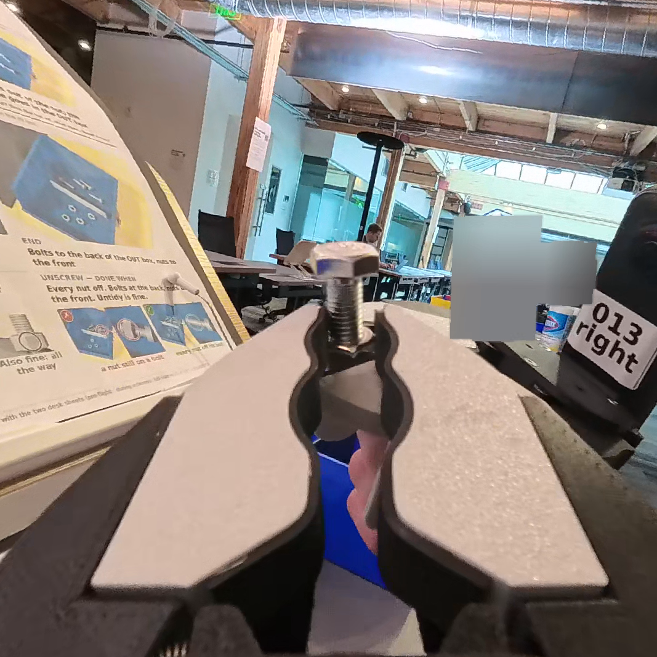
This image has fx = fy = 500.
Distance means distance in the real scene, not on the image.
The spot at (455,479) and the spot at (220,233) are 425.3 cm apart.
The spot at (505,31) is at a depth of 354.6 cm.
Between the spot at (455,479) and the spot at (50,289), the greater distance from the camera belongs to the spot at (50,289).
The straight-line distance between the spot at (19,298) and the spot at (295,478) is 24.3 cm.
